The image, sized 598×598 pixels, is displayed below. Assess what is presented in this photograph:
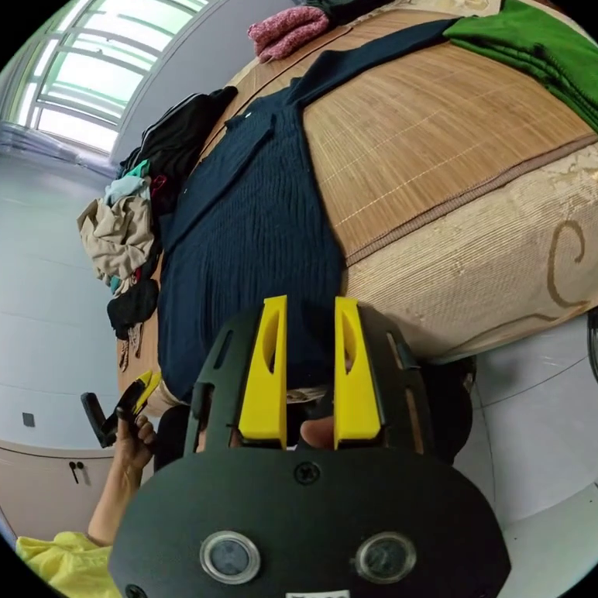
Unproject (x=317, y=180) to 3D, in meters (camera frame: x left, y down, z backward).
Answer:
(-0.029, -0.186, -0.311)

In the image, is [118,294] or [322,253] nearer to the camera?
[322,253]

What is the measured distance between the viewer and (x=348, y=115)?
0.31 m

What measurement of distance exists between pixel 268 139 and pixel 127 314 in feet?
3.70

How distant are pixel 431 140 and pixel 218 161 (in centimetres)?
71.0

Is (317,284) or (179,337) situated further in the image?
(179,337)

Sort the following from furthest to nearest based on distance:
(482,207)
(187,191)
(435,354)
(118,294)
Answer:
(118,294)
(187,191)
(435,354)
(482,207)

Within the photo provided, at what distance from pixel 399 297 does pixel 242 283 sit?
10.18 inches

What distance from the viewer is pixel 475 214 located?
161 millimetres

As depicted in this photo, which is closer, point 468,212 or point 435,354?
point 468,212

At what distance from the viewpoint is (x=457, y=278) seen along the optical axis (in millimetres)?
173

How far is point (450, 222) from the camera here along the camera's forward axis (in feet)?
0.58

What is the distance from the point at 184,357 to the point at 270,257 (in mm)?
340

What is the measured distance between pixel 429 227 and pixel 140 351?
125.0cm

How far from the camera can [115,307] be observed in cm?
104.1

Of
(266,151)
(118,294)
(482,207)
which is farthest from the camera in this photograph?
(118,294)

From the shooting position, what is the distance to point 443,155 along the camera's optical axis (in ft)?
0.62

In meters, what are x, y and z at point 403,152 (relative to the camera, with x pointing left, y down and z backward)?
(-0.134, -0.192, -0.225)

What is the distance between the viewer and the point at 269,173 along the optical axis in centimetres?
40.0

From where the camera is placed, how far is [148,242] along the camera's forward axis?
0.92 meters

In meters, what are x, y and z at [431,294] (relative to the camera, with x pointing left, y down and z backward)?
(-0.132, -0.005, -0.192)

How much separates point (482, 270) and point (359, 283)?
132 millimetres

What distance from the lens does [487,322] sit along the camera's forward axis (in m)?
0.18
